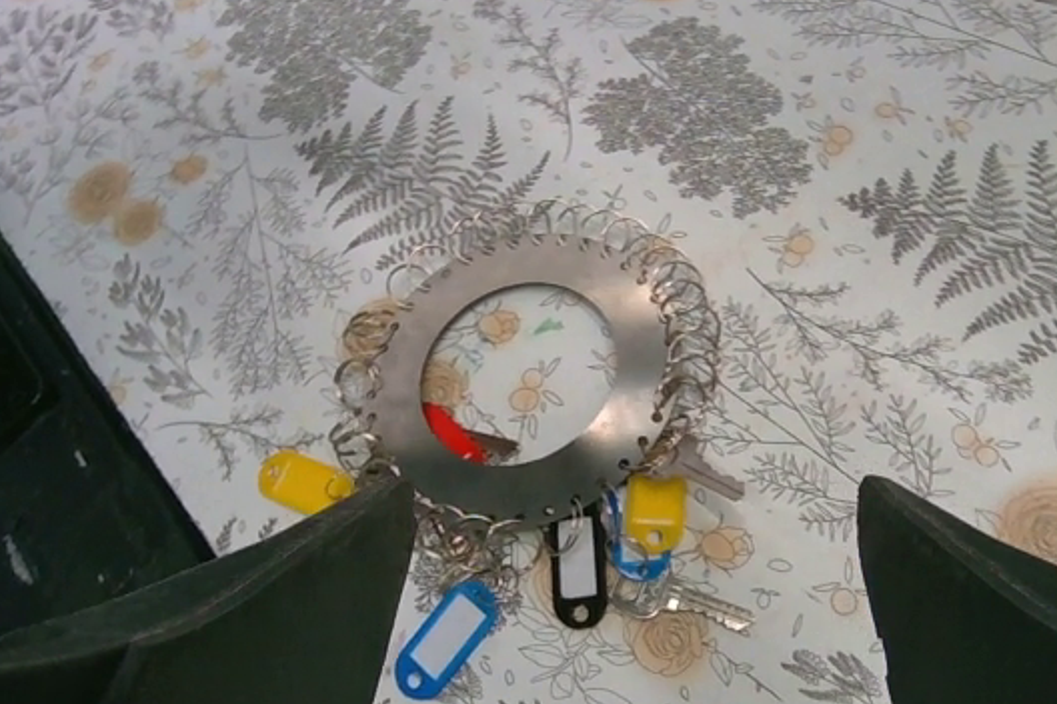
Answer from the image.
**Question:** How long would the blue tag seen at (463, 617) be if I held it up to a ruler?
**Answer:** I'd say 49 millimetres.

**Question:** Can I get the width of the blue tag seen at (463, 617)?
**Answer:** Maybe 21 millimetres.

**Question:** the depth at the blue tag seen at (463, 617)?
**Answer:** I'd say 300 millimetres.

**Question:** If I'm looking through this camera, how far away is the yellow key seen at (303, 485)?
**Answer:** It's about 335 millimetres away.

